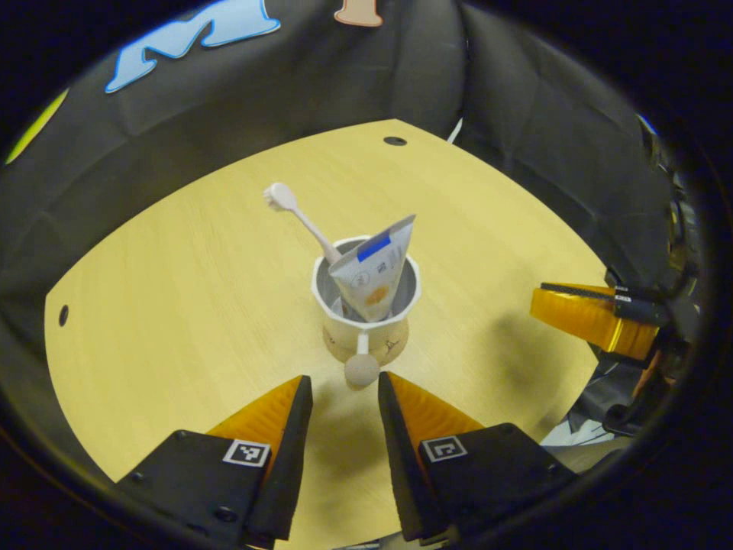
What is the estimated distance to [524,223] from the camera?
34.9 cm

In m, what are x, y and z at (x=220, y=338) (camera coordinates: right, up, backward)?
(-0.149, -0.074, -0.211)

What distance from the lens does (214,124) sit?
0.32 m

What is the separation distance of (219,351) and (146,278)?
0.19 meters

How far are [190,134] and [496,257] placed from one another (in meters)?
0.57

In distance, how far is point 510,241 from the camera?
319mm

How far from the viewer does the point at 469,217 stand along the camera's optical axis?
0.34m

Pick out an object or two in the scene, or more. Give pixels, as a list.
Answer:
- white toothbrush [290,205]
- ball [361,370]
- toothpaste tube [376,268]
- round wooden coaster [395,348]
- white cup [340,325]

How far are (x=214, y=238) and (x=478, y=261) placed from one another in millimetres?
351

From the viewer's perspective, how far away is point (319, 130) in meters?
0.47

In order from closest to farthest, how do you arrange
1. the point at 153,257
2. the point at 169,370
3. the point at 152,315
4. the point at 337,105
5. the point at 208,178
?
the point at 169,370 < the point at 152,315 < the point at 153,257 < the point at 208,178 < the point at 337,105

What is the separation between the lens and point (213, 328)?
0.22 meters

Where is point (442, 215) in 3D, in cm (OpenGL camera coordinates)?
(11.0, 9.7, -32.9)

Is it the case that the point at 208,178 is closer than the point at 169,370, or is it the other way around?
the point at 169,370

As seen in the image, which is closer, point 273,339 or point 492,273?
point 273,339

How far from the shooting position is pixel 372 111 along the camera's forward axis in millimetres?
493

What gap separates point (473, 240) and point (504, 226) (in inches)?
3.27

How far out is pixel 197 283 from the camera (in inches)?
9.57
